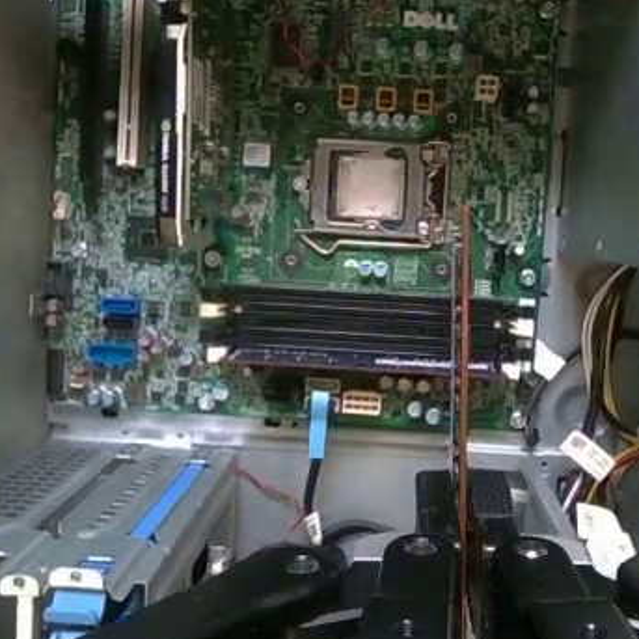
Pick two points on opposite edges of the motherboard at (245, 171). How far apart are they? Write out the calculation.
True size ~ 24.4 cm
Endpoints: (54, 160), (547, 190)
Size in the image = sqrt((547 - 54)**2 + (190 - 160)**2) = 494 px
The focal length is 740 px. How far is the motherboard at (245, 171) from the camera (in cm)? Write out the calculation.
Distance from the camera = focal length * true size / size in the image = 740 * 24.4 / 494 = 36.6 cm
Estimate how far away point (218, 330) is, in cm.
35.3
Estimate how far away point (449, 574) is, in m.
0.113
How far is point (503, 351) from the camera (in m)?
0.356
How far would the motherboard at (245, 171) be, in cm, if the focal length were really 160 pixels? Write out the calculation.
Distance from the camera = focal length * true size / size in the image = 160 * 24.4 / 494 = 7.9 cm
